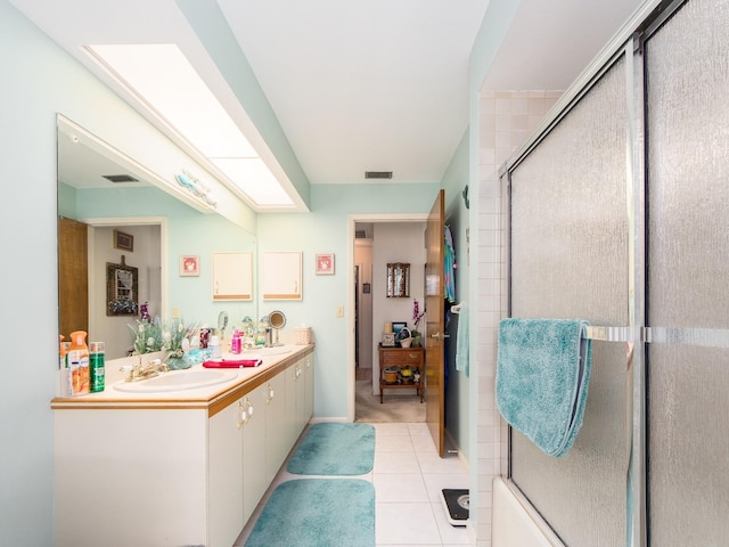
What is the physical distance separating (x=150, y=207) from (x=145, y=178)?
194mm

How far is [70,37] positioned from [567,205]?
1782mm

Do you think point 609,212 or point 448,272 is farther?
point 448,272

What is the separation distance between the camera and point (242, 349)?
2.96 metres

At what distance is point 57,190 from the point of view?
1.35m

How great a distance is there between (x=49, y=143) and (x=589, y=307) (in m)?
1.87

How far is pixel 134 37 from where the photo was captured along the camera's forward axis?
49.2 inches

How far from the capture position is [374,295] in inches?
187

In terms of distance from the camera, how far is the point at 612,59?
2.94 ft

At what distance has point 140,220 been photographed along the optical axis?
1.95 metres

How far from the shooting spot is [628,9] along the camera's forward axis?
3.86ft

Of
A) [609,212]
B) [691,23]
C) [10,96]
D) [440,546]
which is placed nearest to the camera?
[691,23]

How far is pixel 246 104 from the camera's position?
68.7 inches

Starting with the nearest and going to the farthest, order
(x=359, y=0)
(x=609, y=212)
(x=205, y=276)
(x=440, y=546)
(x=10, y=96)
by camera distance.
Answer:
(x=609, y=212), (x=10, y=96), (x=359, y=0), (x=440, y=546), (x=205, y=276)

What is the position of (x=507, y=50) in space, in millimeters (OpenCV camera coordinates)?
(536, -835, 1354)

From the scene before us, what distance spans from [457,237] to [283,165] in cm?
147

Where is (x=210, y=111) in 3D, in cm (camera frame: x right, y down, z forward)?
(-79, -83, 184)

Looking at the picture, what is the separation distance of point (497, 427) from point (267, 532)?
128 centimetres

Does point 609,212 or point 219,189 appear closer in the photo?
point 609,212

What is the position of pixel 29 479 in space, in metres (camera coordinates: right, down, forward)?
(-1.12, 0.69, 1.21)

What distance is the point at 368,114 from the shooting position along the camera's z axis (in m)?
2.31

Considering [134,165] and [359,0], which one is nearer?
[359,0]

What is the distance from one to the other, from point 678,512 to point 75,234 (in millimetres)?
2050
